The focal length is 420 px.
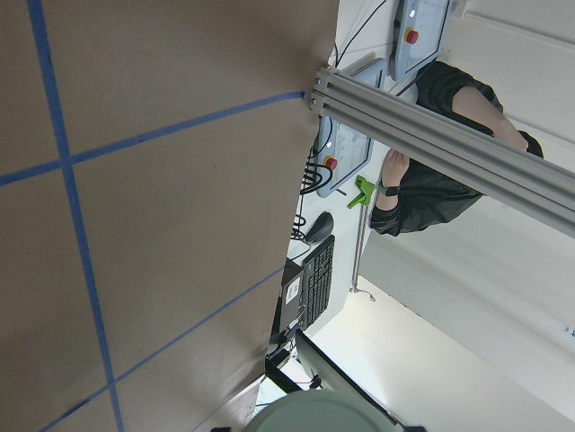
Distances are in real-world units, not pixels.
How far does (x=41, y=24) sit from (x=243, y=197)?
14.24 inches

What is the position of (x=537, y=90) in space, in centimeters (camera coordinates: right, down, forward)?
(127.8, -64.9, 212.1)

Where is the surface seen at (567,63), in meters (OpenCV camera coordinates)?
(1.349, -0.743, 1.997)

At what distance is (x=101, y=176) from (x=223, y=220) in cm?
22.9

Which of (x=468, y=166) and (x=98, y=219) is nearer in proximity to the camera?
(x=98, y=219)

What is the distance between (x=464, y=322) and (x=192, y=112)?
227.2cm

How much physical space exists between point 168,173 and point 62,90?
6.30 inches

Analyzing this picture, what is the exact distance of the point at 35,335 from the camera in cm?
46.7

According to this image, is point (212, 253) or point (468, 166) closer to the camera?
point (468, 166)

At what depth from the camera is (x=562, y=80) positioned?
2035mm

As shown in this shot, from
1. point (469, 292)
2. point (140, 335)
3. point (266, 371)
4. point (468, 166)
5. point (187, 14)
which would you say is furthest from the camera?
point (469, 292)

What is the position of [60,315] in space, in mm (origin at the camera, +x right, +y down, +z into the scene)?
(-262, 113, 481)

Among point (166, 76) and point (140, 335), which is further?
point (140, 335)

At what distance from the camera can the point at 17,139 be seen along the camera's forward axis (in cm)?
34.7

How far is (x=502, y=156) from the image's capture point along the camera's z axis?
492 mm

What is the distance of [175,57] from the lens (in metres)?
0.42

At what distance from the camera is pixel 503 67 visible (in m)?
2.19

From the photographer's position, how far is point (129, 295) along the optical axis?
0.56m

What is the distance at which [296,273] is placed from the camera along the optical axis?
108.1 centimetres

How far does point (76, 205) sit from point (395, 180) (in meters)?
1.09

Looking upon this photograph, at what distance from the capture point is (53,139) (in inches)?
14.57

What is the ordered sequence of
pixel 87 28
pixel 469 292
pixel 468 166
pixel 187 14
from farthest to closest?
pixel 469 292 > pixel 468 166 > pixel 187 14 > pixel 87 28

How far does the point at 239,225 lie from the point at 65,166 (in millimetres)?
315
